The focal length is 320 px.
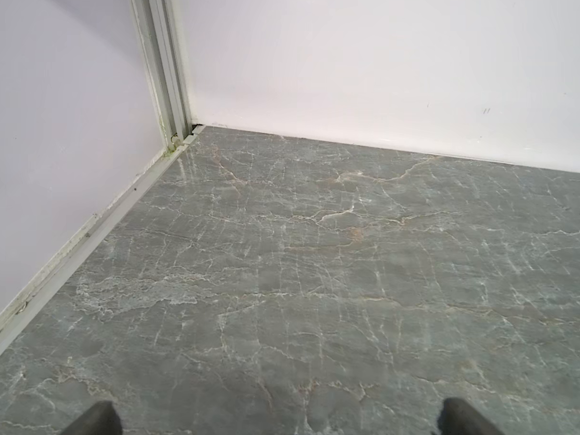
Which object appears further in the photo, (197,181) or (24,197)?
(197,181)

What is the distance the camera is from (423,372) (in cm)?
20.5

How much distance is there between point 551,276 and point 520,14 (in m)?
0.24

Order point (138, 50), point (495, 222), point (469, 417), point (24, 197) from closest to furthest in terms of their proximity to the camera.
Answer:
point (469, 417) < point (24, 197) < point (495, 222) < point (138, 50)

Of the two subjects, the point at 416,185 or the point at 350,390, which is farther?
the point at 416,185

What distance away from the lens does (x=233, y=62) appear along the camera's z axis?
1.392 ft

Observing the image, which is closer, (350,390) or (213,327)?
(350,390)

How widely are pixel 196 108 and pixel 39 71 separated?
217mm

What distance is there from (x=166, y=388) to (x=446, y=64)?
40.5 cm

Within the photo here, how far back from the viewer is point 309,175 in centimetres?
36.7

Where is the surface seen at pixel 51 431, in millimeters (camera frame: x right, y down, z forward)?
(-136, 115, 170)

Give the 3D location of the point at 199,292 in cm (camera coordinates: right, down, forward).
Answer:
(-7.0, 5.5, 24.5)

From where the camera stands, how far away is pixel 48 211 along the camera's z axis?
0.928 feet

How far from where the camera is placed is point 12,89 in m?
0.25

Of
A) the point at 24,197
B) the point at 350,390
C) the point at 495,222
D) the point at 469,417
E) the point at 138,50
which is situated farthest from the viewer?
the point at 138,50

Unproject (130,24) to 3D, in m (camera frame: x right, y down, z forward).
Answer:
(-0.183, -0.204, 0.370)

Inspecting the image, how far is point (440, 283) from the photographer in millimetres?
258

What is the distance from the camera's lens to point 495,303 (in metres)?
0.24

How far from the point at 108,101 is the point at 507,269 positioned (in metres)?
0.41

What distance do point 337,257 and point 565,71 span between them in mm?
312

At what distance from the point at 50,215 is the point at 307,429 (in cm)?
27.8

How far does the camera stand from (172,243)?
0.28m

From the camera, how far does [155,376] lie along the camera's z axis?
19.6cm
